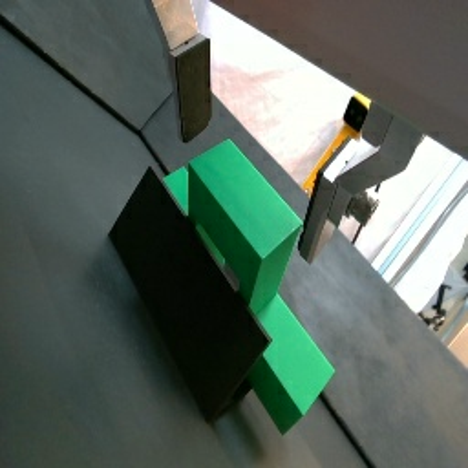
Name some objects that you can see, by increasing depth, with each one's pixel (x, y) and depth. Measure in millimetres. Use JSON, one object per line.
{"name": "green block", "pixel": [244, 216], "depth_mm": 146}
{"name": "black rectangular board", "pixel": [207, 328], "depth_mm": 163}
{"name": "green block", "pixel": [291, 373], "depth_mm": 167}
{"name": "green block", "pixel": [176, 181], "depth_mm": 229}
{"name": "yellow tool", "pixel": [357, 108], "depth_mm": 524}

